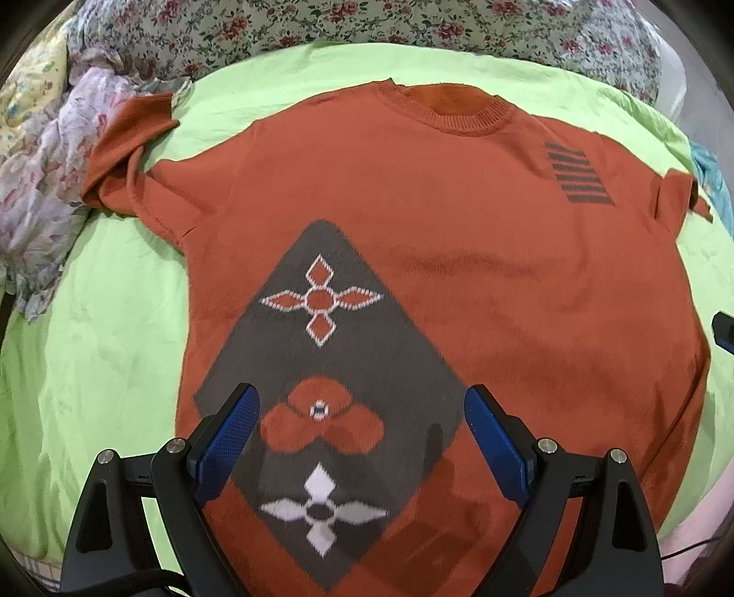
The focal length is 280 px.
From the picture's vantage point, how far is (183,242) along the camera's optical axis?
0.163 m

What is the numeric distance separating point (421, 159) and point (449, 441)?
0.198 metres

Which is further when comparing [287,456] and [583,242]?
[583,242]

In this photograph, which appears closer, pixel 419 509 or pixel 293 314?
pixel 419 509

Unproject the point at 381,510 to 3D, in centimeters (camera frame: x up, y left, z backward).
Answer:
(-10.2, -0.9, -11.7)

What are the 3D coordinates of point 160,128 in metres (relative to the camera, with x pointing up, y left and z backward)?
(0.224, 0.256, -0.232)

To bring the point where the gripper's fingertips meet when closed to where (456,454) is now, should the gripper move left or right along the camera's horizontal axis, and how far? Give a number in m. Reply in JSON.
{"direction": "right", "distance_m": 0.047}

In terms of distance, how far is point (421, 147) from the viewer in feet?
0.674

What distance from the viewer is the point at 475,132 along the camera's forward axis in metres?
0.219

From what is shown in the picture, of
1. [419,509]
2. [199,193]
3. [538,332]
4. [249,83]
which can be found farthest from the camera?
[249,83]

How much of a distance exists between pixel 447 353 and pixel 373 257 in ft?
0.229

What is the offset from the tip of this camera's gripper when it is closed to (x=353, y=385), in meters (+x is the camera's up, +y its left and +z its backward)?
(-0.006, 0.006, -0.013)

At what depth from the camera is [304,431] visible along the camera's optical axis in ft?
0.443

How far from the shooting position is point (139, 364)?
0.511 feet

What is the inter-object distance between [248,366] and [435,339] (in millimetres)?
104

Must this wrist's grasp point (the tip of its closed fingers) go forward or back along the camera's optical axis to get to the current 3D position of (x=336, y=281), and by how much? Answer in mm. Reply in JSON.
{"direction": "forward", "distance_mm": 33}

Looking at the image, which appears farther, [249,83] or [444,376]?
[249,83]

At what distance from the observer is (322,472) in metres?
0.126

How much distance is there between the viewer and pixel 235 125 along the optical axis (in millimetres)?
227

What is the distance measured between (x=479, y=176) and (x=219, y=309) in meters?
0.210

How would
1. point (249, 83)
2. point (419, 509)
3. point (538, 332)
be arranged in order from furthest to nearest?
point (249, 83) > point (538, 332) > point (419, 509)

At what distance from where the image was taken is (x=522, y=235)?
17.3 cm

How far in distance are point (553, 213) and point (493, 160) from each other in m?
0.069

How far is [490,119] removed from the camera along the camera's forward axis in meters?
0.220

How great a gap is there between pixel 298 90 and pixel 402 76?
130 mm

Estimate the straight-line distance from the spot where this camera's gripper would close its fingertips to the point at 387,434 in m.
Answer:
0.031

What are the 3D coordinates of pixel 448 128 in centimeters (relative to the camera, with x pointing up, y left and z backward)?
(16.9, -7.8, -22.0)
